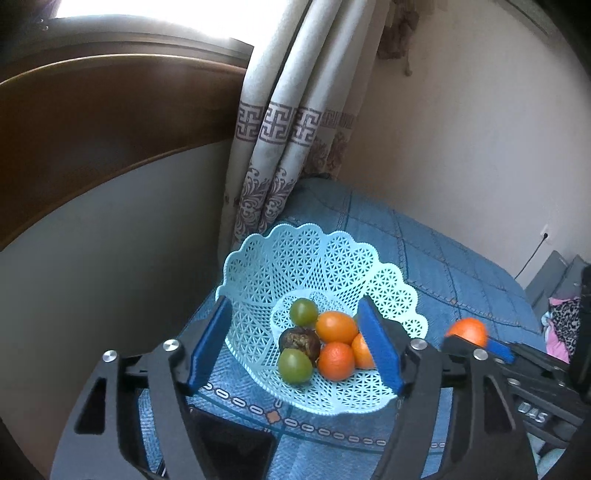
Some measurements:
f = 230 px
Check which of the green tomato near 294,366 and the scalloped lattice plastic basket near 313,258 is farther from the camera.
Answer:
The scalloped lattice plastic basket is the farther one.
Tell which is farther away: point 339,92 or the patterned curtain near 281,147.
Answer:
Point 339,92 is more distant.
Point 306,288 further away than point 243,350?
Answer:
Yes
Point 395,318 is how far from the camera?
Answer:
I'd estimate 23.6 cm.
